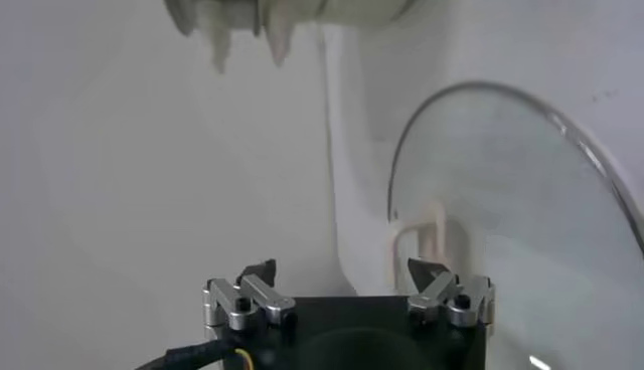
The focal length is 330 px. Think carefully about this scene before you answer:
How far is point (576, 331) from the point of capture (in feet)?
0.635

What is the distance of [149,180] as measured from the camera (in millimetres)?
629

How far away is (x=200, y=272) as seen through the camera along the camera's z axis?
683 millimetres

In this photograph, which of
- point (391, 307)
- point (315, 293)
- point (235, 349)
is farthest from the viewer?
point (315, 293)

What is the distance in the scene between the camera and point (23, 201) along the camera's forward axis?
58.6 cm

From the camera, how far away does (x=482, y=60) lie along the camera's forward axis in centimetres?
23.8

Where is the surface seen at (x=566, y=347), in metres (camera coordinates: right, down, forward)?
(0.149, 0.099, 0.201)

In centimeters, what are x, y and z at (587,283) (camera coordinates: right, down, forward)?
(14.8, 5.4, 18.4)

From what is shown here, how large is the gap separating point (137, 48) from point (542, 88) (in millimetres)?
634

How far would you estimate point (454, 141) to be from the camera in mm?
281

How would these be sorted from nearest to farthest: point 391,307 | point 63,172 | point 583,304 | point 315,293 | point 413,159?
point 391,307 → point 583,304 → point 413,159 → point 63,172 → point 315,293

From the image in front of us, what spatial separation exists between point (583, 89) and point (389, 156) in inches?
9.51

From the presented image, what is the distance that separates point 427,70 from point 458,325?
235 mm

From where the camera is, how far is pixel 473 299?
0.157 m

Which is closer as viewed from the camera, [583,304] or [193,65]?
[583,304]

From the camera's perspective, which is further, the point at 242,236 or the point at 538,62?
the point at 242,236

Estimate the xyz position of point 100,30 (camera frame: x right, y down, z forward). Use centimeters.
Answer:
(-38.7, -26.9, 56.7)

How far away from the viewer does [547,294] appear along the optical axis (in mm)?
209

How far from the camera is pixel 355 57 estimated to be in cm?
49.9

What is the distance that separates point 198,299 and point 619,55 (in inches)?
28.86

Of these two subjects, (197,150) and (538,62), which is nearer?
(538,62)

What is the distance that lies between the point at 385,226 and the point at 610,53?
31.0 centimetres

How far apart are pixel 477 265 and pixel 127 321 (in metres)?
0.690
